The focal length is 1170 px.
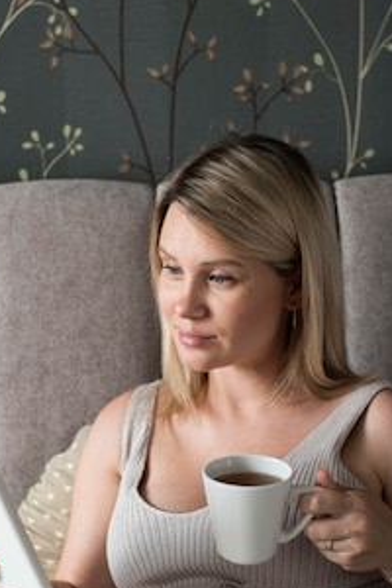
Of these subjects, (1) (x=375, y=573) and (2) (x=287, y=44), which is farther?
(2) (x=287, y=44)

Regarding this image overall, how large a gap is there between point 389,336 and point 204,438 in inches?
19.3

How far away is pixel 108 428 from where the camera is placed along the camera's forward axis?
1.60m

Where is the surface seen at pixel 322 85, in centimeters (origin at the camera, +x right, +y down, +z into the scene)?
(23, -38, 216)

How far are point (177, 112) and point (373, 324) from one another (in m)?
0.56

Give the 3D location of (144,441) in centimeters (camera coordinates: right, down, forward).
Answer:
(-7, 20, 155)

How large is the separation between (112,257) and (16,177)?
1.25 feet

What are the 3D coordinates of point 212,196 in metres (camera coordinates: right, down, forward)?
(0.02, -0.12, 1.47)

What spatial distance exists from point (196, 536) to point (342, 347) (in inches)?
12.8

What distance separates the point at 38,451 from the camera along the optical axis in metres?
1.93

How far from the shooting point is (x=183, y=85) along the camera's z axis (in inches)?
85.0

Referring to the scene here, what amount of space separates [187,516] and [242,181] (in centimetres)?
42

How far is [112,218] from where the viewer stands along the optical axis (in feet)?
6.35

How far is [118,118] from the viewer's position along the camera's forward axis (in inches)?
85.5

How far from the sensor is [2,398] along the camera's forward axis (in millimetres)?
1926

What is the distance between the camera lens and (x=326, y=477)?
1239mm

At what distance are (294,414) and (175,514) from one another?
0.21m

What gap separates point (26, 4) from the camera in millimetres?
2153

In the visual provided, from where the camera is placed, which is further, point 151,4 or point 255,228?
point 151,4

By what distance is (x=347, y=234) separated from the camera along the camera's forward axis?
1920 mm

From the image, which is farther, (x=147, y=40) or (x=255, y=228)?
(x=147, y=40)
